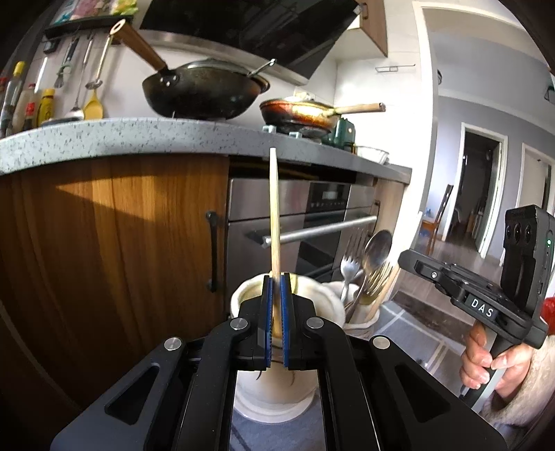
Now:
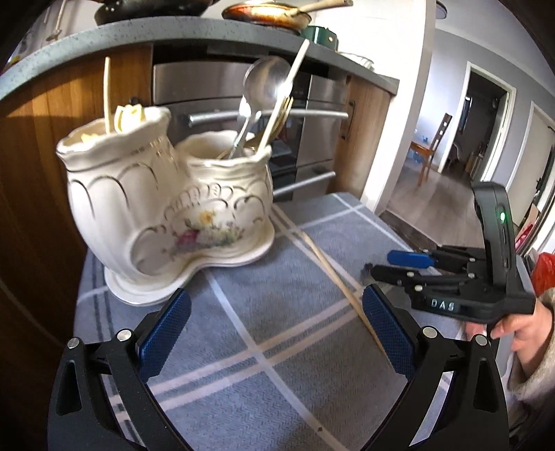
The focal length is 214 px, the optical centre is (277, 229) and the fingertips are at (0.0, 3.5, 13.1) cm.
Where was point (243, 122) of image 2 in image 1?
[345, 275]
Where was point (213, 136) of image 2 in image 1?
[326, 295]
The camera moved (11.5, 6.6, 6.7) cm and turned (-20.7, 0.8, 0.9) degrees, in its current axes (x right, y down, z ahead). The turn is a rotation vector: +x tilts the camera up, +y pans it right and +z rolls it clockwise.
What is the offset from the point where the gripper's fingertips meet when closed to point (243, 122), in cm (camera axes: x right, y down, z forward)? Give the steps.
In image 1: (345, 275)
Lens distortion: too large to triangulate
Estimated depth ~ 17.9 cm
Right of the camera ~ -3.1 cm
Down from the camera ~ -9.9 cm
Offset = (right, down, depth) - fingertips = (-3.1, -9.9, 17.9) - (0.0, 3.5, 13.1) = (-3.1, -13.4, 4.8) cm
Between the fingers? no
